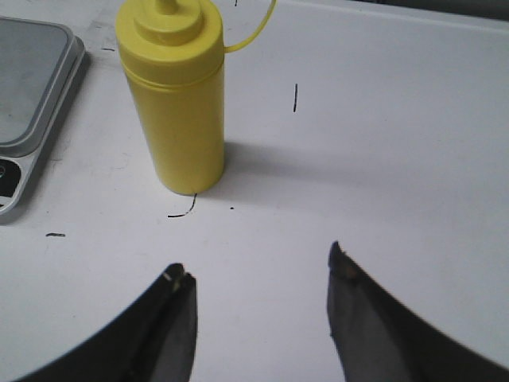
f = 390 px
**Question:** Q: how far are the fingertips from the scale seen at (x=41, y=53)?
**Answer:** 0.356 m

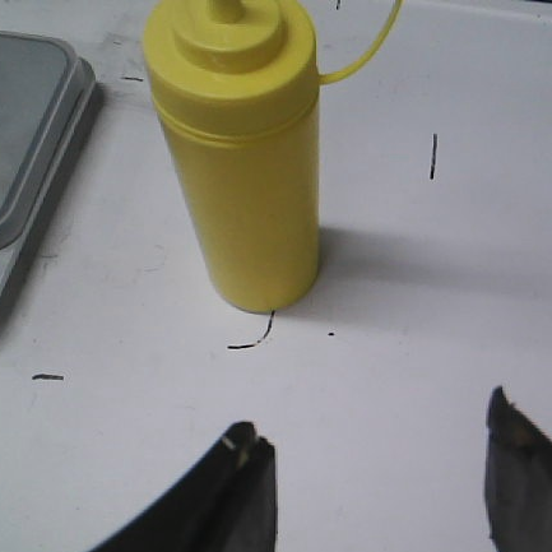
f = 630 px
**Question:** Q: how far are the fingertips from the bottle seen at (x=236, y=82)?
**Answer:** 0.148 m

